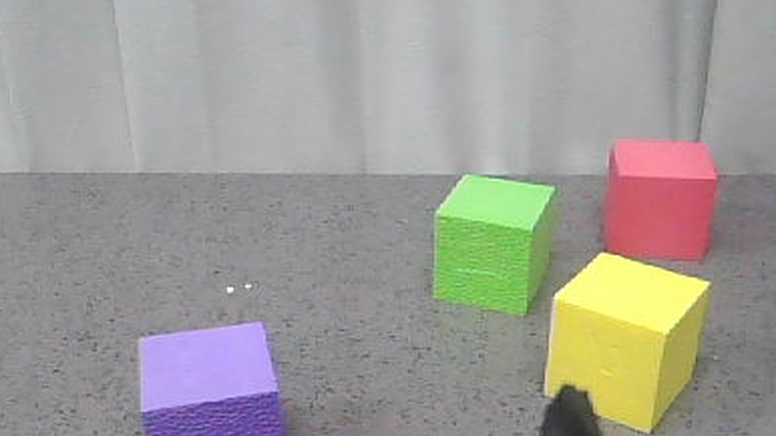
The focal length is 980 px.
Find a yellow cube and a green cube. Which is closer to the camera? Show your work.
Yellow cube: at (626, 316), depth ≈ 48.4 cm
Green cube: at (497, 224), depth ≈ 57.7 cm
Compare the depths: 48.4 < 57.7
Closer to the camera: yellow cube
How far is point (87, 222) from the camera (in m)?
0.71
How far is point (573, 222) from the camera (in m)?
0.71
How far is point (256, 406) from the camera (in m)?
0.44
